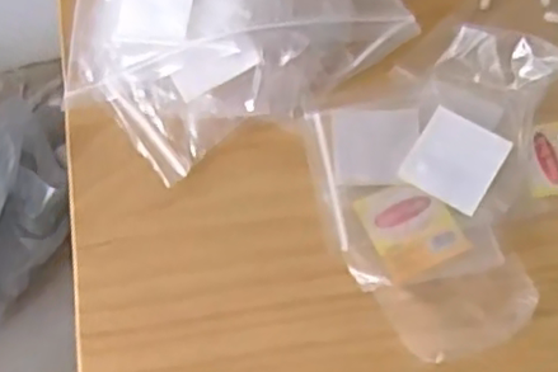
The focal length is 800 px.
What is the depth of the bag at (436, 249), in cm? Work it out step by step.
Opposite edges: (329, 109), (489, 349)
Real span: about 13.1 cm
Apparent span = sqrt((489 - 329)^2 + (349 - 109)^2) = 288 px
Depth = focal length * real span / apparent span = 800 * 13.1 / 288 = 36.4 cm
